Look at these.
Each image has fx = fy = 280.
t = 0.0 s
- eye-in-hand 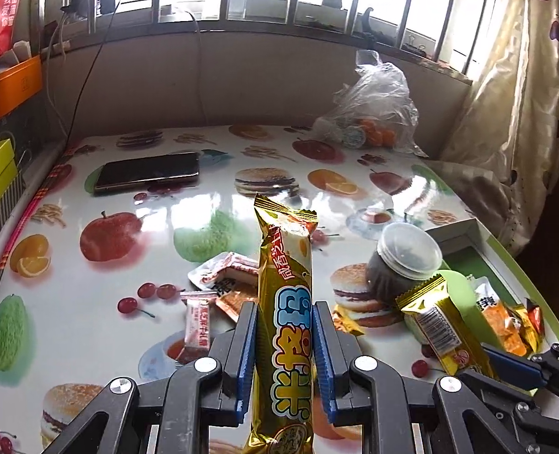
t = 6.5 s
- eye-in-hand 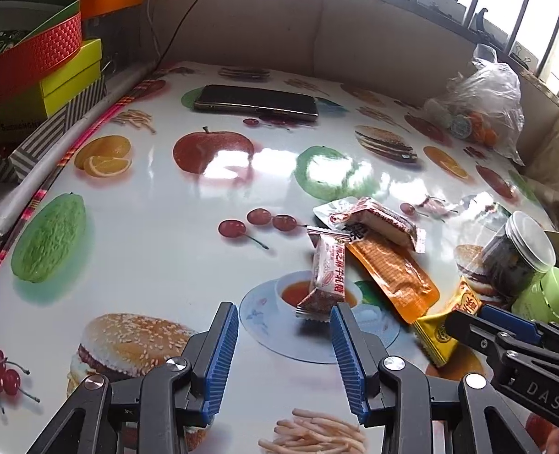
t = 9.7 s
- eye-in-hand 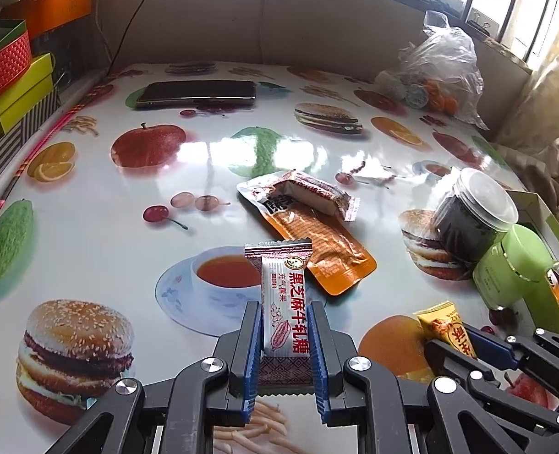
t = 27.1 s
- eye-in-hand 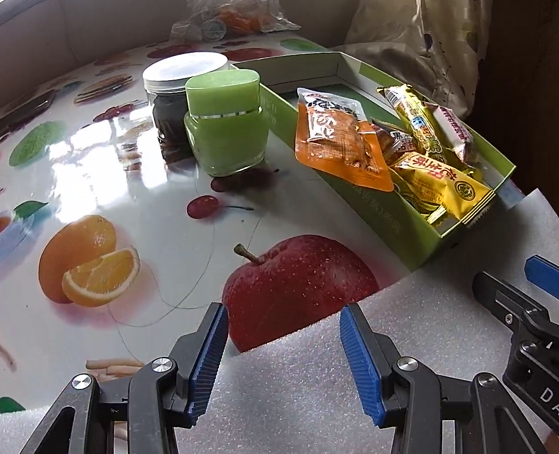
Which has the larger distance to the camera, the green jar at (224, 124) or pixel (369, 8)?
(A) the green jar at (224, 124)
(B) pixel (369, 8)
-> B
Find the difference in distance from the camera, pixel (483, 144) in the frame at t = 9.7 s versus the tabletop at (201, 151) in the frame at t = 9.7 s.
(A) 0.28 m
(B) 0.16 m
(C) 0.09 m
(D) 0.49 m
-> B
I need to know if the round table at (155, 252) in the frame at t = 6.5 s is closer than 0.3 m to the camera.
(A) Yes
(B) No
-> A
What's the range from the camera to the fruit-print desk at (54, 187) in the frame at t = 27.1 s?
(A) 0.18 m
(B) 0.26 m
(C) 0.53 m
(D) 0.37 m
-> A
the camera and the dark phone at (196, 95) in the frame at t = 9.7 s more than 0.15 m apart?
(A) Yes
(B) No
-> A
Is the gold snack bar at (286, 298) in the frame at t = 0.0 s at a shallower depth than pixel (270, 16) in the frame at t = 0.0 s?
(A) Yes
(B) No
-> A
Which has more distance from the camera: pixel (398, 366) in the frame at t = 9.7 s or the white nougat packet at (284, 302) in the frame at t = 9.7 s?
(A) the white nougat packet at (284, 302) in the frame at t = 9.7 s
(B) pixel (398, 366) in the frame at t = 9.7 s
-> B
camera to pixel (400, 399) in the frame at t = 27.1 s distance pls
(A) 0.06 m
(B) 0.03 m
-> A
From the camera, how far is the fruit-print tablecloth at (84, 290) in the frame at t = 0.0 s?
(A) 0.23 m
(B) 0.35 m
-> A
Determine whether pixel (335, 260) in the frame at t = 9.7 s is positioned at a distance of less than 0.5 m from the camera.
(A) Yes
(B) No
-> A
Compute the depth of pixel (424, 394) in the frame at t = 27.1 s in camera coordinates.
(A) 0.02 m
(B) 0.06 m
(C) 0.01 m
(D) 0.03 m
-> B
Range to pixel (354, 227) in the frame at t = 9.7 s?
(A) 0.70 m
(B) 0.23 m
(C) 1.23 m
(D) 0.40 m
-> B
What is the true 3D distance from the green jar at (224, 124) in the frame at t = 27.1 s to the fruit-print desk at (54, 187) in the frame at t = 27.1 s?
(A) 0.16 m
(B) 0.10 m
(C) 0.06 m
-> A
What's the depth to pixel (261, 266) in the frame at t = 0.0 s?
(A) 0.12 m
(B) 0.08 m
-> A
